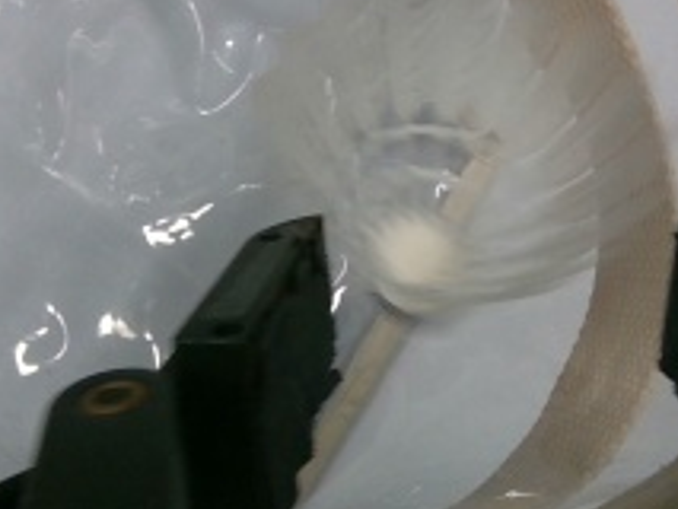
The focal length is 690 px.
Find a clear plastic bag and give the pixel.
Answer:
(49, 90)

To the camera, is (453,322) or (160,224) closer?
(453,322)

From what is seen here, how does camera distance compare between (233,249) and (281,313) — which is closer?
(281,313)

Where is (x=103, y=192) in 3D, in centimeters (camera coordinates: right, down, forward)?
(-9.0, -2.4, 28.4)

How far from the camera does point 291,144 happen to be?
0.910ft

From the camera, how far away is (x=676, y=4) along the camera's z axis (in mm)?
269

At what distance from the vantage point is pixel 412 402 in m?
0.255

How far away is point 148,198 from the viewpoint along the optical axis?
0.924ft

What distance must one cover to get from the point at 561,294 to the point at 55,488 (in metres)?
0.222

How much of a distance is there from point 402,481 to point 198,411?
0.188 m

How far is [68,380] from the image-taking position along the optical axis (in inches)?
10.79

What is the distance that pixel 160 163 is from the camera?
0.283 metres

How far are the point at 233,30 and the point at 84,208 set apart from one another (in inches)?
3.61

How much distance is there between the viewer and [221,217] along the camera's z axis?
0.913 feet

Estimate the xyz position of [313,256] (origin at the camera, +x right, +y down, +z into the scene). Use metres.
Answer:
(-0.003, 0.000, 0.103)

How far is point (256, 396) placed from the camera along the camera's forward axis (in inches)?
3.05

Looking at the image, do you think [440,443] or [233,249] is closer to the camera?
[440,443]

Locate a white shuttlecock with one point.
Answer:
[463, 167]

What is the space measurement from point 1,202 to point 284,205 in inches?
4.31
